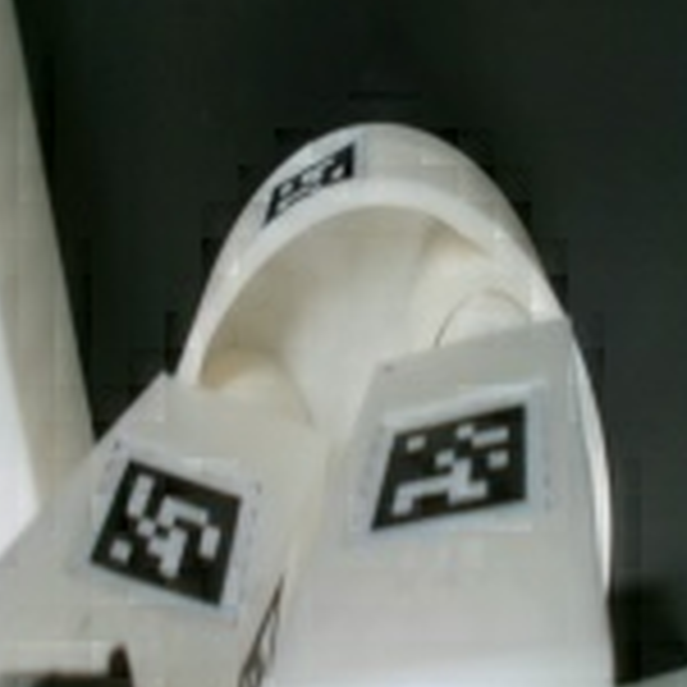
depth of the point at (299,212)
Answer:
~144 millimetres
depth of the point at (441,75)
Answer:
~167 millimetres
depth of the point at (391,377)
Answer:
~122 millimetres
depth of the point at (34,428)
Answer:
~158 millimetres
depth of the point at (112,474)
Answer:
~127 millimetres
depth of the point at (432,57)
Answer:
~166 millimetres
